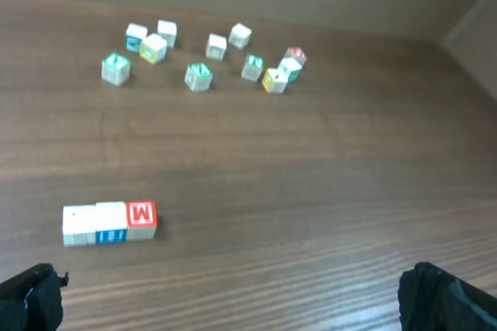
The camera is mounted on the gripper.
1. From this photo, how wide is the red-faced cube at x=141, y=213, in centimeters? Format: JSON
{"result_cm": 2.8}
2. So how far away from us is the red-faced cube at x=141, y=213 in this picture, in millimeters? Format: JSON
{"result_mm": 381}
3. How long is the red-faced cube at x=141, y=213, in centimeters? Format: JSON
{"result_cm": 4.1}
